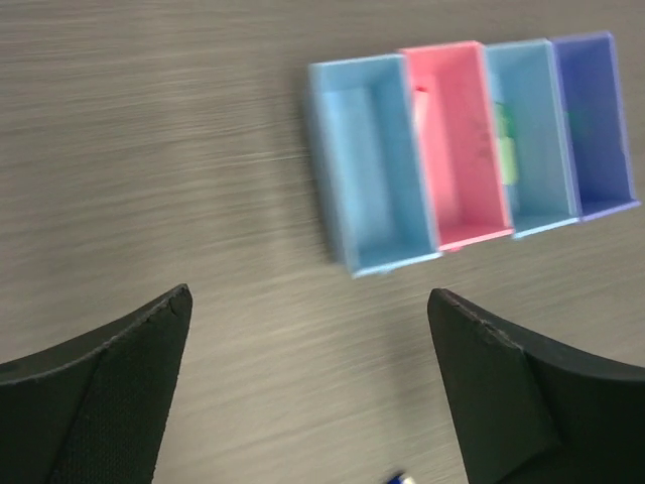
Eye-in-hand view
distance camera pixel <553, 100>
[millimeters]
367
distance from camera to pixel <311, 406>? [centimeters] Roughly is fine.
39
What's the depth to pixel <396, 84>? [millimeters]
343
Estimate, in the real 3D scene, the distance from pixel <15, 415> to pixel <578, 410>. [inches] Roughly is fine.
4
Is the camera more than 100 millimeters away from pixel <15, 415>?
No
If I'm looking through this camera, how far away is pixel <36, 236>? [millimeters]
325
